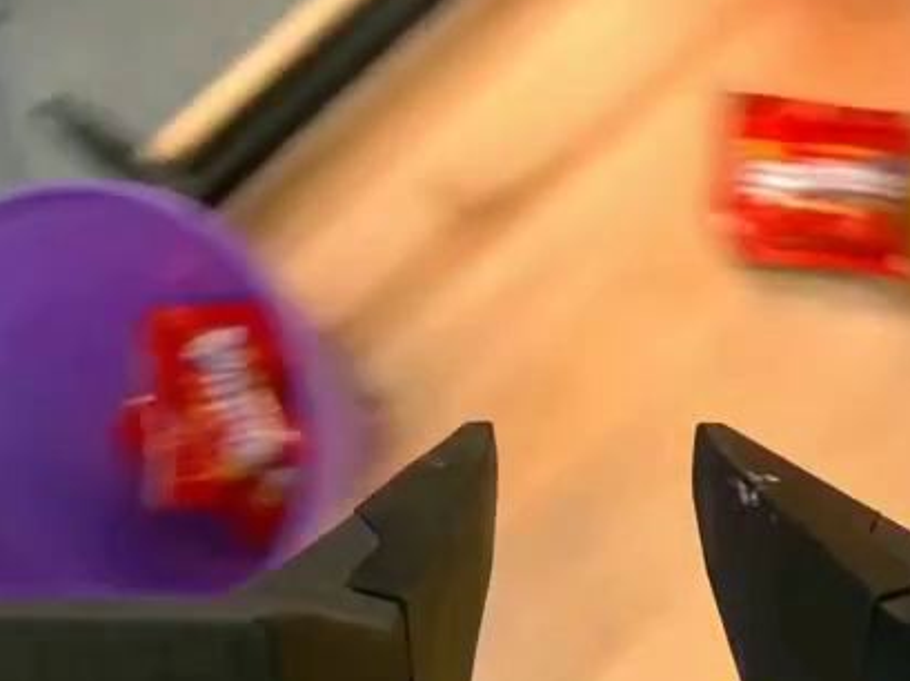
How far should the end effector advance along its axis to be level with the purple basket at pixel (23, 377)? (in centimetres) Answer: Still 14.1 cm.
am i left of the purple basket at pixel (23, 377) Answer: no
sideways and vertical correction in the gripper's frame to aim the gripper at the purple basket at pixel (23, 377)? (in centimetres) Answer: Move 19.7 cm left and 4.7 cm down.
